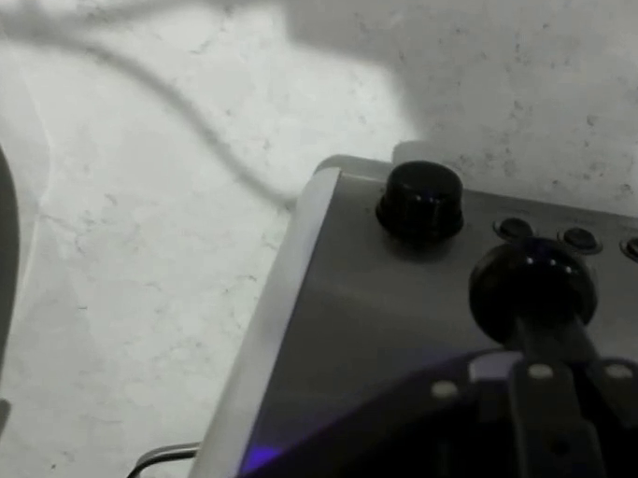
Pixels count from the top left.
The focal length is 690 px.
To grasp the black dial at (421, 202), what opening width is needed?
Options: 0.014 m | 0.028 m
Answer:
0.028 m
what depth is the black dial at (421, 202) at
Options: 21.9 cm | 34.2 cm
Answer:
21.9 cm
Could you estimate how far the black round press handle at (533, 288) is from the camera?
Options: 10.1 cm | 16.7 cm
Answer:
16.7 cm
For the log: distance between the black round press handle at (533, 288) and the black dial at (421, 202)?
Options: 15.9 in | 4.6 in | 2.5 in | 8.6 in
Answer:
2.5 in
